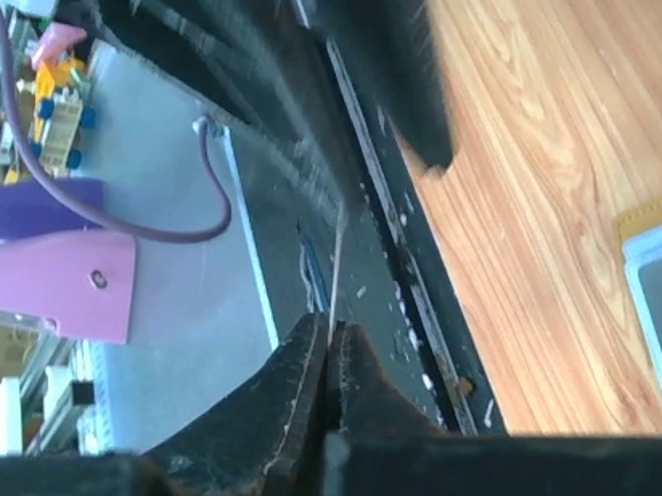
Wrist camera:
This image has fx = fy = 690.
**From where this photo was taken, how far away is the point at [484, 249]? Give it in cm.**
31.7 centimeters

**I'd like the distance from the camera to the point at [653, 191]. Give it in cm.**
25.0 centimeters

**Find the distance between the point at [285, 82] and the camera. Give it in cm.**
13.8 centimeters

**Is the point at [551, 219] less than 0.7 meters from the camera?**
yes

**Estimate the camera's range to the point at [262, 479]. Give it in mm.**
66 millimeters

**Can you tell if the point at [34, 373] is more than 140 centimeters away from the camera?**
no

